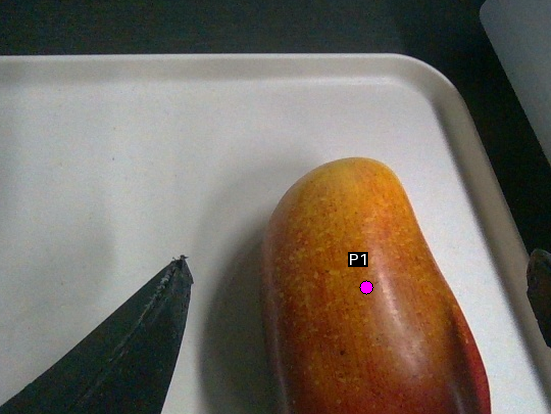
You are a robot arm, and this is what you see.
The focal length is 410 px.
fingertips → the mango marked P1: 0.004 m
